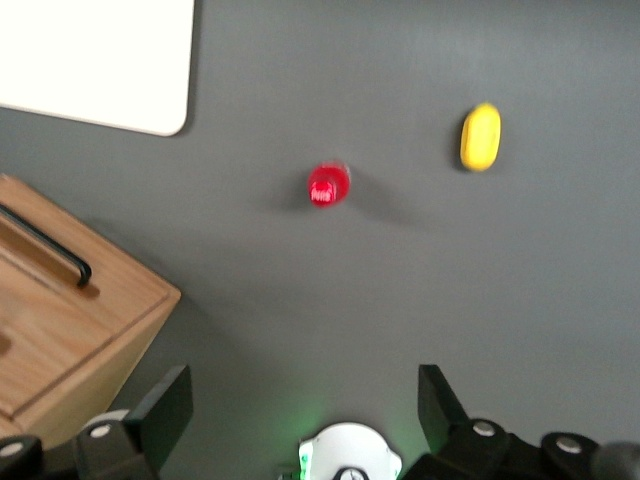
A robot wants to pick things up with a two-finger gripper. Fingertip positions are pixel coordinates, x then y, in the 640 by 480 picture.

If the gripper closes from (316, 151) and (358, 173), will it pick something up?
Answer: No

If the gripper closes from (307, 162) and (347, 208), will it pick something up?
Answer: Yes

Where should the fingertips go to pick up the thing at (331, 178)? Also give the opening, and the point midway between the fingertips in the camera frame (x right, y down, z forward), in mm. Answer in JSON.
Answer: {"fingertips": [[303, 175], [344, 198]], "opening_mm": 53, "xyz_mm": [-1, -60, 431]}

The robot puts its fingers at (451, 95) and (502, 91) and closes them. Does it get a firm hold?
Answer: No

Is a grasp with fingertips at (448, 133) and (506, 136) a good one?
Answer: Yes

